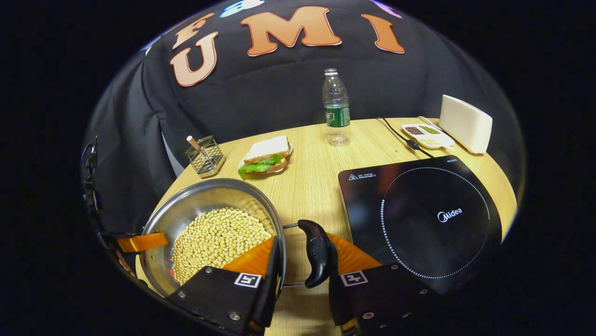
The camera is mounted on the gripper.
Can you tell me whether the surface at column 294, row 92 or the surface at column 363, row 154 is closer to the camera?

the surface at column 363, row 154

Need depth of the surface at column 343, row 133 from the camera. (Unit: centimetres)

approx. 35.4 centimetres

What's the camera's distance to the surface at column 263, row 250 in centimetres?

approx. 10.9 centimetres

